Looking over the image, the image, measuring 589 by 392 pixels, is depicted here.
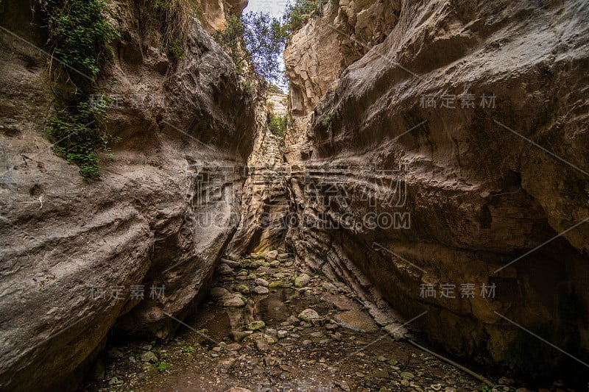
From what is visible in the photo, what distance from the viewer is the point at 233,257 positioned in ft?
37.8

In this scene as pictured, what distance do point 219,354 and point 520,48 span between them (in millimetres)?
6108

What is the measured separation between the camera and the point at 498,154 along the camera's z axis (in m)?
3.34

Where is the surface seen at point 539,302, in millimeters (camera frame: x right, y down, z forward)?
(3299, 1439, 3695)

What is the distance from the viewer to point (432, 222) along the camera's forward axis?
4.51m

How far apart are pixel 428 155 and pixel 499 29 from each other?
5.97 ft

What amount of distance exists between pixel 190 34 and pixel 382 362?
7.32 metres

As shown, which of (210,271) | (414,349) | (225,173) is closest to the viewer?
(414,349)

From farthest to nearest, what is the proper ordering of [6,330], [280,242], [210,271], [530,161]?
[280,242] → [210,271] → [530,161] → [6,330]

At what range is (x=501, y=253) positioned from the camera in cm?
390

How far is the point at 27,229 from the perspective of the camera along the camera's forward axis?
261 centimetres

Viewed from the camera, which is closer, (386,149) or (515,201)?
(515,201)

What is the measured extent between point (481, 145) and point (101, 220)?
4837mm

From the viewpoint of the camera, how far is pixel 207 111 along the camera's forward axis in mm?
6164

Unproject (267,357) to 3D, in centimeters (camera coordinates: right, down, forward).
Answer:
(-47, 285, 483)

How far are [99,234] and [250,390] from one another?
9.83ft

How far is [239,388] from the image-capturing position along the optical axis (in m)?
3.93

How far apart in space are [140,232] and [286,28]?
15.6 metres

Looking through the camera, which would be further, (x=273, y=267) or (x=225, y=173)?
(x=273, y=267)

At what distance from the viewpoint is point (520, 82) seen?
2828 mm

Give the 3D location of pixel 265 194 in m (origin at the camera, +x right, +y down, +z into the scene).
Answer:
(-1.56, -0.08, 14.72)

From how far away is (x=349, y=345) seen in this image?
17.6ft

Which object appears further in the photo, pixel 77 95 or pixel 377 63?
pixel 377 63
